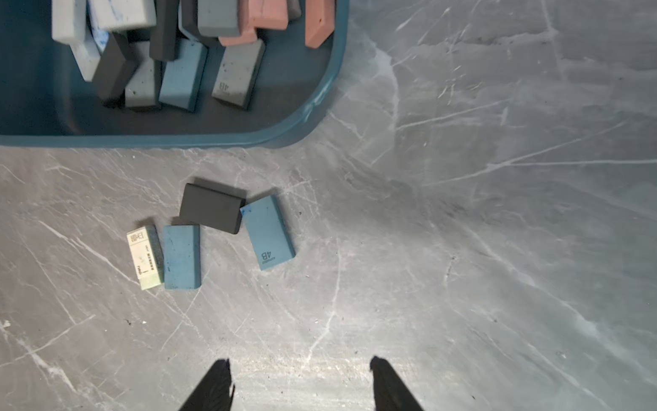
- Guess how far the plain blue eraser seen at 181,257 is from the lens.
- Roughly 198 mm from the viewpoint.
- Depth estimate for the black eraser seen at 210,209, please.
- Its depth is about 198 mm.
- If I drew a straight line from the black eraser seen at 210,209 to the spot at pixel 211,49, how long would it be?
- approx 110 mm
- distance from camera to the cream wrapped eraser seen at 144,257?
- Looks like 198 mm.
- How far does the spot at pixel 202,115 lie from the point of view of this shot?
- Looks like 206 mm.
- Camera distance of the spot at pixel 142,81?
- About 200 mm from the camera.
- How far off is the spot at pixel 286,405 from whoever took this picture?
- It's 199 mm away.
